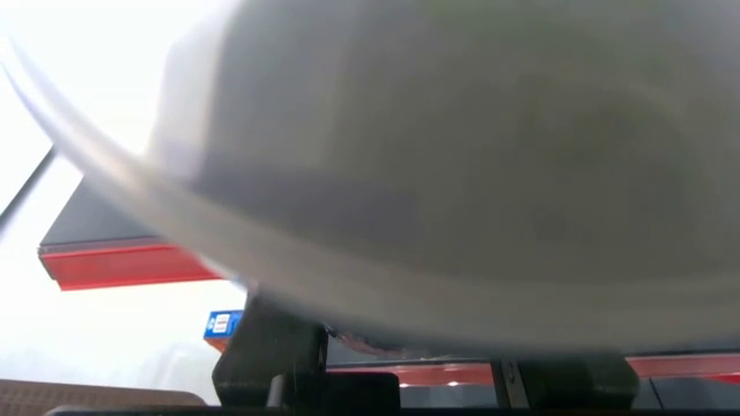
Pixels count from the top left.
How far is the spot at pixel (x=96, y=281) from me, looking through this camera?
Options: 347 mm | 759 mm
347 mm
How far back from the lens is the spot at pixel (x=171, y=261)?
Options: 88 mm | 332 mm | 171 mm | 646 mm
332 mm
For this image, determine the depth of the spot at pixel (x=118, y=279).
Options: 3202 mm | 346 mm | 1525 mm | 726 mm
346 mm
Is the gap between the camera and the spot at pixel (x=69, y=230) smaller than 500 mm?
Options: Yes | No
Yes
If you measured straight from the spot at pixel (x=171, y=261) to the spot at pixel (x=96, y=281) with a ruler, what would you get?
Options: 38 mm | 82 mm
82 mm
